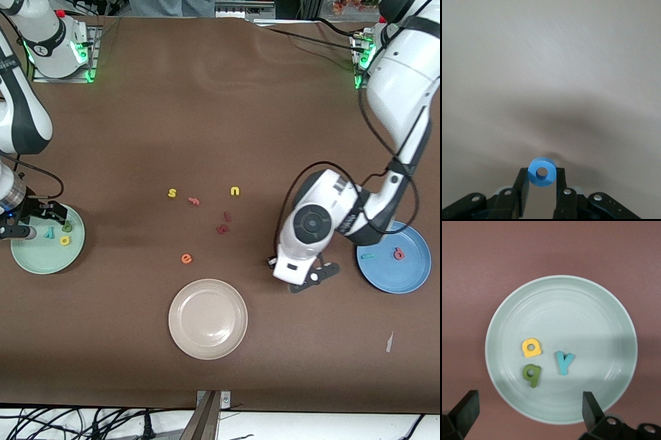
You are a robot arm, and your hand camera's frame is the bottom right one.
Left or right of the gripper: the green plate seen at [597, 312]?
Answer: The green plate seen at [597, 312]? right.
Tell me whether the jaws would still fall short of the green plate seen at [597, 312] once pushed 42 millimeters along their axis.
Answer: Yes
